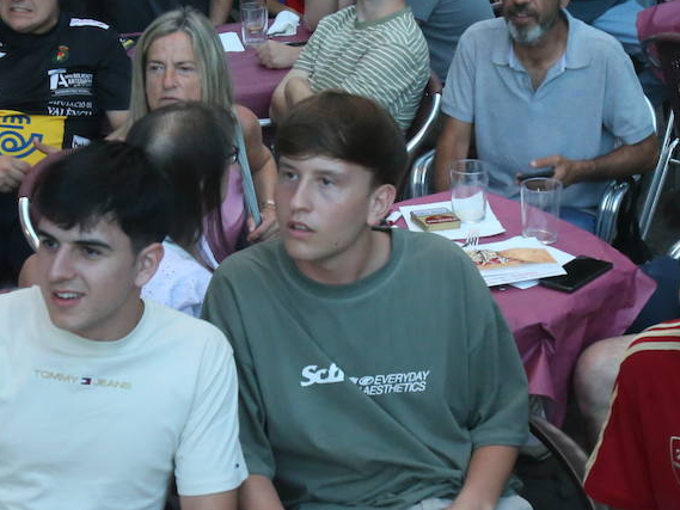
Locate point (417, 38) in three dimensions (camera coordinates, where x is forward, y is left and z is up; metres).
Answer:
(4.83, -0.29, 0.80)

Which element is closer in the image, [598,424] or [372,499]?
[372,499]

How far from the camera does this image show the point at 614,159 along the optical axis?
14.1 feet

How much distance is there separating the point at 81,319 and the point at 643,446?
3.40 ft

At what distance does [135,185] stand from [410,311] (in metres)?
0.62

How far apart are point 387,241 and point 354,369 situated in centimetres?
28

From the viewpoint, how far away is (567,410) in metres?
3.91

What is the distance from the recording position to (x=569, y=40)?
4.28 m

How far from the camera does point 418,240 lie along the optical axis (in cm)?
271

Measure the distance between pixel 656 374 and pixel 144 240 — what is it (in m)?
0.96

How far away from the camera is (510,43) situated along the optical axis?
14.3ft

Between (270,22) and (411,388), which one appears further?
(270,22)

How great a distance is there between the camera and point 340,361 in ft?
8.55

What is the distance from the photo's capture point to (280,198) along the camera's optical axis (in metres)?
2.60

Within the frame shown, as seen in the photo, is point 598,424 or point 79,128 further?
point 79,128

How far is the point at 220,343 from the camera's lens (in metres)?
2.46

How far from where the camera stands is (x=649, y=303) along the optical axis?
3.59m

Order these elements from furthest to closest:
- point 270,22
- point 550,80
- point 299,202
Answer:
point 270,22, point 550,80, point 299,202

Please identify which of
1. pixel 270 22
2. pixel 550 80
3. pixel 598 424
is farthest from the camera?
pixel 270 22

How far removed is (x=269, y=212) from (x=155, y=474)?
1.62 metres

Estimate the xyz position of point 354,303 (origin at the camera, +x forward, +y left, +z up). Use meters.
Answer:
(2.61, -0.03, -0.10)

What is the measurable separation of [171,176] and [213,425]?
3.67ft

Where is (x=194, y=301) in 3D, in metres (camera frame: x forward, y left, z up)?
(3.09, 0.35, -0.11)
